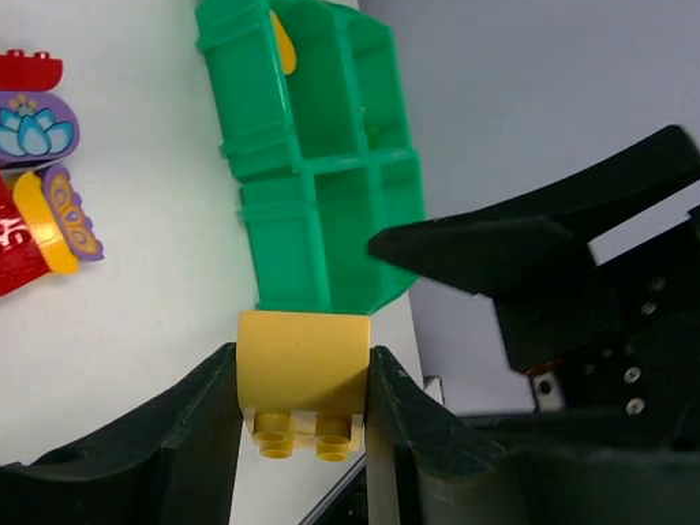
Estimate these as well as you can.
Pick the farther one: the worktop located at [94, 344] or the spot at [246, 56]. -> The spot at [246, 56]
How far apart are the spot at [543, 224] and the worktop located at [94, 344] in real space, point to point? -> 29.1 cm
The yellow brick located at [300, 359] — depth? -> 12.2 cm
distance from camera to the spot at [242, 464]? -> 45.5 cm
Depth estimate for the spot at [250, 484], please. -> 46.3 cm
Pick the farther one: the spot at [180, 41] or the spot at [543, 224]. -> The spot at [180, 41]
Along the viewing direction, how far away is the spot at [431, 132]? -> 76.4 cm
